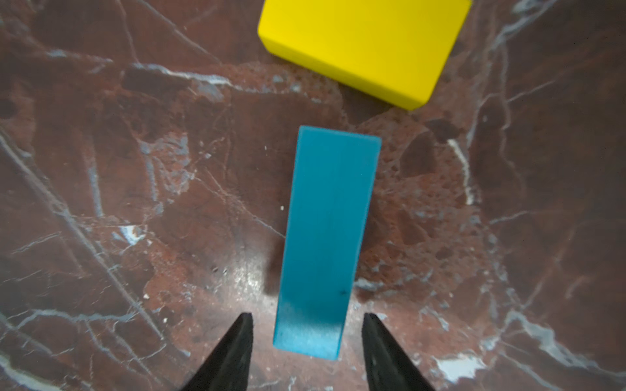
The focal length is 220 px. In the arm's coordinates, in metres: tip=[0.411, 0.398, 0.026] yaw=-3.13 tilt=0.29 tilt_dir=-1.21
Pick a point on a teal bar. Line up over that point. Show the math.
Teal bar: at (329, 236)
Where the gripper would land: (308, 320)
Error right in the image ~ 0.008 m
Error up in the image ~ 0.038 m
Image right, in the arm's axes = (cos(yaw), sin(yaw)) = (cos(-3.13), sin(-3.13)) = (-1.000, -0.012)
Image up, in the arm's axes = (-sin(yaw), cos(yaw)) = (0.012, -1.000)
Move = error right * image right + error up * image up = 0.008 * (-1.000, -0.012) + 0.038 * (0.012, -1.000) = (-0.008, -0.038) m
Target = tip + move = (0.411, 0.398) + (-0.008, -0.038) = (0.403, 0.360) m
Distance to move = sqrt((-0.008)**2 + (-0.038)**2) = 0.039 m
Already lined up (within 0.02 m)? 0.039 >= 0.02, so no
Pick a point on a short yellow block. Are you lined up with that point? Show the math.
Short yellow block: at (366, 48)
Where the gripper would land: (308, 320)
Error right in the image ~ 0.018 m
Error up in the image ~ 0.097 m
Image right, in the arm's axes = (cos(yaw), sin(yaw)) = (cos(-3.13), sin(-3.13)) = (-1.000, -0.012)
Image up, in the arm's axes = (-sin(yaw), cos(yaw)) = (0.012, -1.000)
Move = error right * image right + error up * image up = 0.018 * (-1.000, -0.012) + 0.097 * (0.012, -1.000) = (-0.017, -0.097) m
Target = tip + move = (0.411, 0.398) + (-0.017, -0.097) = (0.394, 0.301) m
Distance to move = sqrt((-0.017)**2 + (-0.097)**2) = 0.098 m
Lined up (within 0.02 m)? 0.098 >= 0.02, so no
